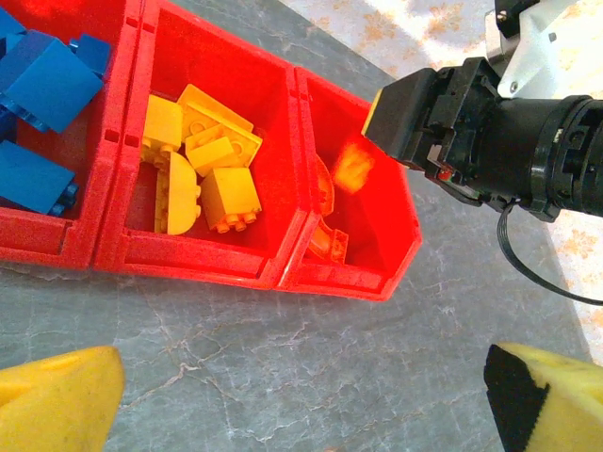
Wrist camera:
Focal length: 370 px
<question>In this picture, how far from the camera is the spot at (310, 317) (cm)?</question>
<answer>31.7 centimetres</answer>
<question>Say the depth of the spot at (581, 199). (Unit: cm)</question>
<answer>17.8 centimetres</answer>
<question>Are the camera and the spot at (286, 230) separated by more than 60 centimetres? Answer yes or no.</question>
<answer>No</answer>
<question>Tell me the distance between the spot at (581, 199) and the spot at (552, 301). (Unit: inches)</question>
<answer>21.0 inches</answer>
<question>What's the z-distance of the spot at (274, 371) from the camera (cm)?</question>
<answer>27.9 centimetres</answer>
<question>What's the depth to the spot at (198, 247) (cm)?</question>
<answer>23.3 centimetres</answer>
